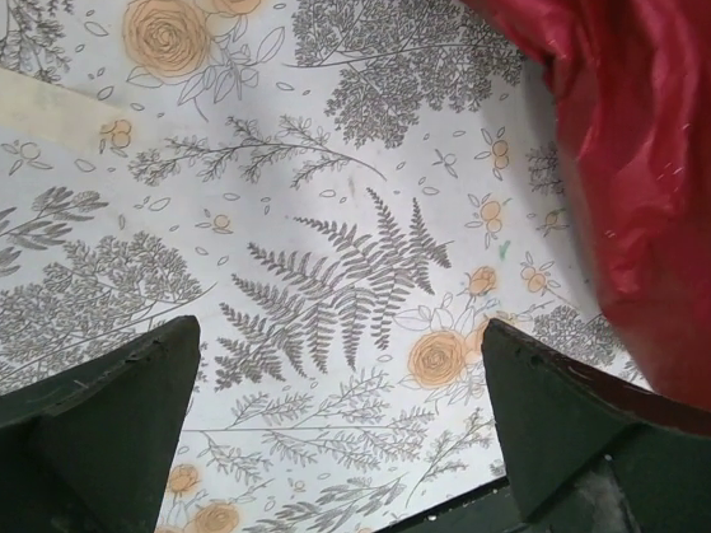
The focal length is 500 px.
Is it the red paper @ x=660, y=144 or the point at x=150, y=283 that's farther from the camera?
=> the point at x=150, y=283
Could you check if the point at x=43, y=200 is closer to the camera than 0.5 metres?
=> yes
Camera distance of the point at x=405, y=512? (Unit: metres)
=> roughly 0.35 metres
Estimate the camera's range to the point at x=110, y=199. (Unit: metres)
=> roughly 0.24 metres
